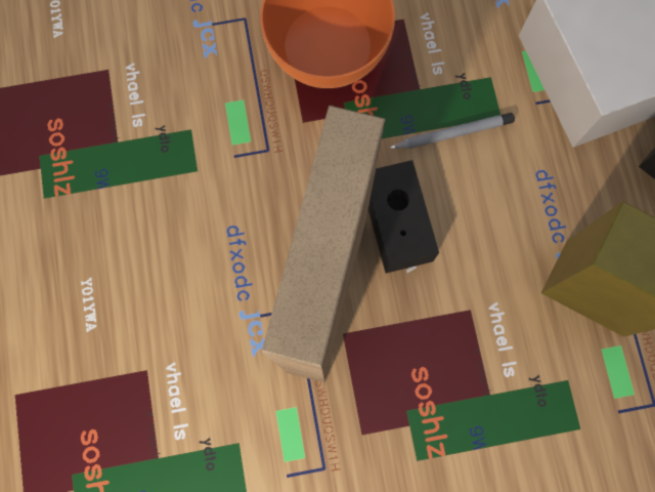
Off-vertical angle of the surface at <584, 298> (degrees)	0
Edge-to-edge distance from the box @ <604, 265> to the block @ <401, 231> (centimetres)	7.7
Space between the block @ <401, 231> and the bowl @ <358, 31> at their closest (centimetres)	6.4
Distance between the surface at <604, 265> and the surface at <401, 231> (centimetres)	13.4
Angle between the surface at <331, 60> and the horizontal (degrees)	0
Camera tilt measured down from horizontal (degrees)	77
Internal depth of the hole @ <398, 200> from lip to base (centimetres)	2.2
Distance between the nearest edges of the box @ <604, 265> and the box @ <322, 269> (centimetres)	13.0
